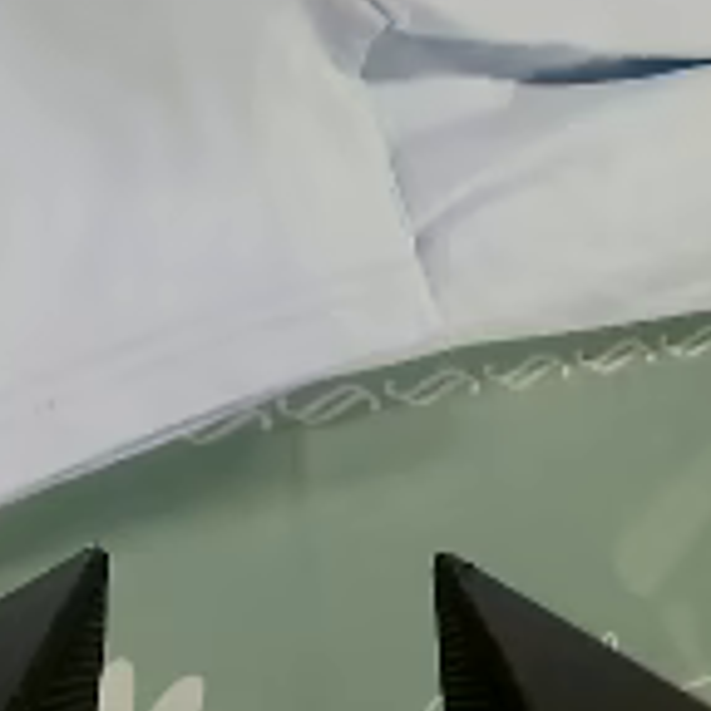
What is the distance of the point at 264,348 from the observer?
0.326 meters

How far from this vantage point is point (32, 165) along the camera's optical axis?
294 millimetres

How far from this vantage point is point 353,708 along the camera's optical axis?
0.341 meters

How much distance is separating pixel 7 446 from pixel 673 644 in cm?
23.3

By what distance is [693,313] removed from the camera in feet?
1.308

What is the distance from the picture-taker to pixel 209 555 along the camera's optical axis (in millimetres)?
319

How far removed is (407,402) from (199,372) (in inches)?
2.58

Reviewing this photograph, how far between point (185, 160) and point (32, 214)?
0.044 m

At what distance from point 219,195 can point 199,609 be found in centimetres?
11.2

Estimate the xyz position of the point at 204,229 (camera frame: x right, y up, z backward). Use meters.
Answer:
(-0.040, 0.034, -0.316)

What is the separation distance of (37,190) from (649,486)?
0.218 m

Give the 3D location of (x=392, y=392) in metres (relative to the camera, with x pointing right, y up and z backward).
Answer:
(0.011, -0.011, -0.345)

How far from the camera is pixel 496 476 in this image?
36.4 centimetres

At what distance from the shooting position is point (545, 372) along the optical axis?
37.1 centimetres

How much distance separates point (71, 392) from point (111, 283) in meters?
0.030

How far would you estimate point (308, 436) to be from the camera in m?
0.333

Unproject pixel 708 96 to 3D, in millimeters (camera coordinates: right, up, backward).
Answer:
(115, 84, -397)

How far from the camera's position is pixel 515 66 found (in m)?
0.362
